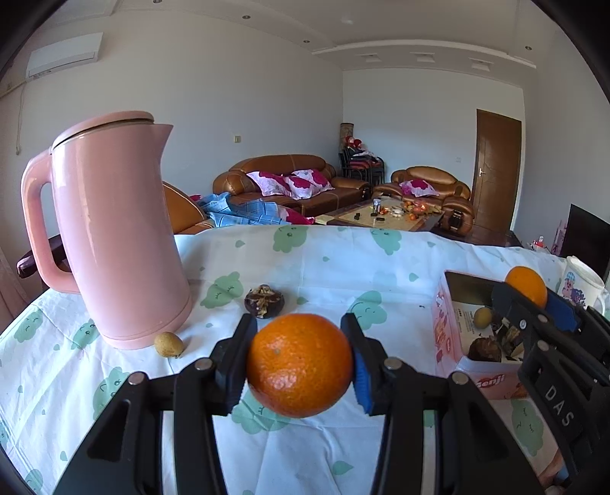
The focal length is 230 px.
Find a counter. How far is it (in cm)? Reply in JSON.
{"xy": [343, 266], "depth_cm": 29.5}
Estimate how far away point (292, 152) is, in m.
3.266
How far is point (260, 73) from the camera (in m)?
2.344
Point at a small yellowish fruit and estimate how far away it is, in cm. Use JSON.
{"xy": [168, 344], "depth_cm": 18.2}
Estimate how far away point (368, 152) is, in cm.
373.9
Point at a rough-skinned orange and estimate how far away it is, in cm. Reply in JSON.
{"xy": [299, 365], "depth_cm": 7.8}
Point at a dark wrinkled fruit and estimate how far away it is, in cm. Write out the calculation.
Position in the image: (264, 300)
Edge pixels: (248, 293), (280, 311)
Apparent span = √((280 - 248)² + (311 - 293)²) = 37 px
True span ≈ 4.1 cm
Depth = focal length × true span / apparent span = 230 × 4.1 / 37 = 25.5 cm
